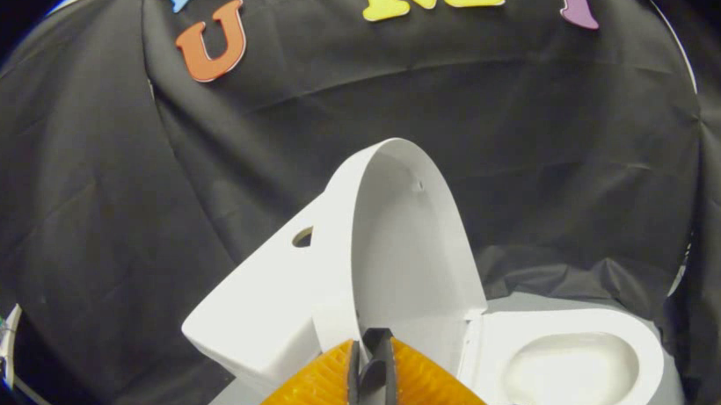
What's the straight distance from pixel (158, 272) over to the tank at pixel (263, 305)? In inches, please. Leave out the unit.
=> 42
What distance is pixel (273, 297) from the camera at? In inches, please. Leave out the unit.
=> 9
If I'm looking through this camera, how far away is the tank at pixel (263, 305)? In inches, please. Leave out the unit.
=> 8
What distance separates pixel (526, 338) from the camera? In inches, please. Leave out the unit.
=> 16
